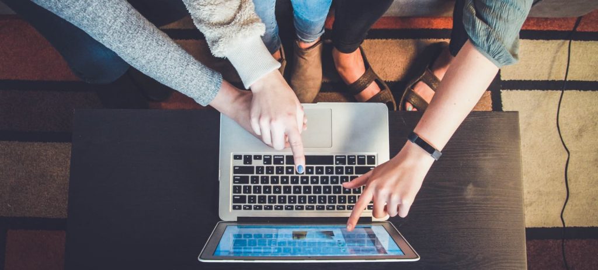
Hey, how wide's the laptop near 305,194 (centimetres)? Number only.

32.0

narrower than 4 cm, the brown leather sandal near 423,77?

no

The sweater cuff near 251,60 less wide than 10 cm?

yes

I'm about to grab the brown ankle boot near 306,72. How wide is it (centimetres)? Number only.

8.0

